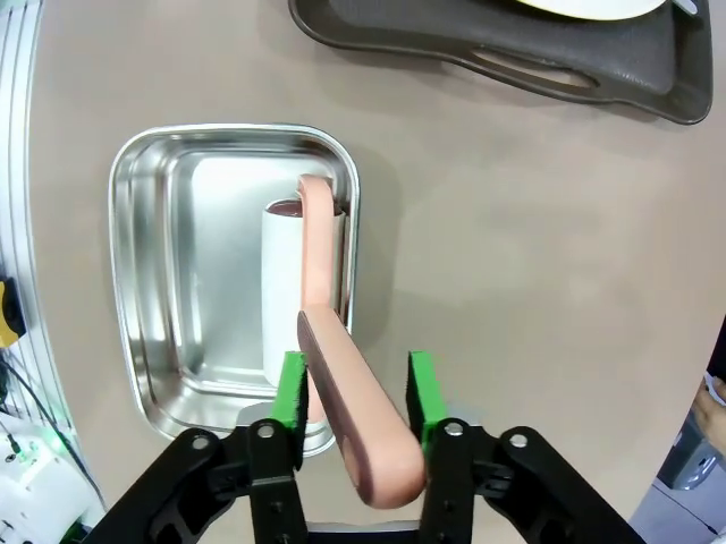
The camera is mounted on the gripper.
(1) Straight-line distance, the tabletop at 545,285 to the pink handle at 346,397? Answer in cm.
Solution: Approximately 18.9 centimeters.
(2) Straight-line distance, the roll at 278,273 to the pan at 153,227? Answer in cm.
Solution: Approximately 9.0 centimeters.
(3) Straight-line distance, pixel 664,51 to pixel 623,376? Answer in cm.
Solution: Approximately 25.9 centimeters.
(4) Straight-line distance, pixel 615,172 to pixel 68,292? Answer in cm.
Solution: Approximately 39.9 centimeters.
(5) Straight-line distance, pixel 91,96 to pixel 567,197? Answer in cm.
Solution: Approximately 32.2 centimeters.
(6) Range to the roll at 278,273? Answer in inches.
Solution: Approximately 8.0 inches.
